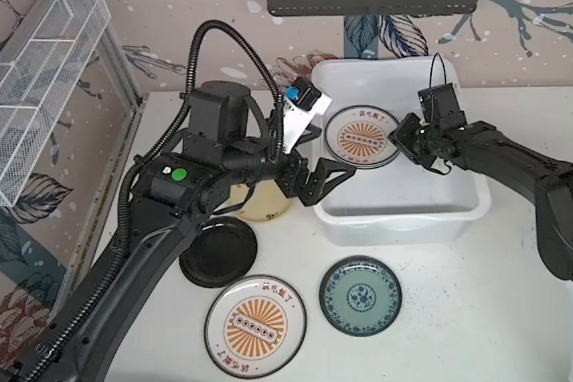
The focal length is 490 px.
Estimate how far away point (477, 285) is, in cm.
91.2
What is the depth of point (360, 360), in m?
0.836
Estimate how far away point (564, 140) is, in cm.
114.1
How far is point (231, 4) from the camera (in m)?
1.082
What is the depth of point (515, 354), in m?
0.841
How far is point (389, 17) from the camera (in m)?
1.124
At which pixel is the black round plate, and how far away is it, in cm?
(223, 253), 93.7 cm
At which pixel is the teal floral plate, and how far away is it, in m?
(361, 296), 0.900 m
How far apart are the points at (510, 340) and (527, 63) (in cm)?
67.0
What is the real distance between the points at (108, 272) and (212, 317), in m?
0.470
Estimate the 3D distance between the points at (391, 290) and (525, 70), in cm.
67.2
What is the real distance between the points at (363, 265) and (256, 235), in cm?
22.4
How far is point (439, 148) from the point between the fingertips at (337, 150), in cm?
20.0
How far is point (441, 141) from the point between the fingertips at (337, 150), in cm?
20.0
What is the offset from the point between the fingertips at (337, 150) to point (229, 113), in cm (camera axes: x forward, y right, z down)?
-15.4, -12.0, -4.6
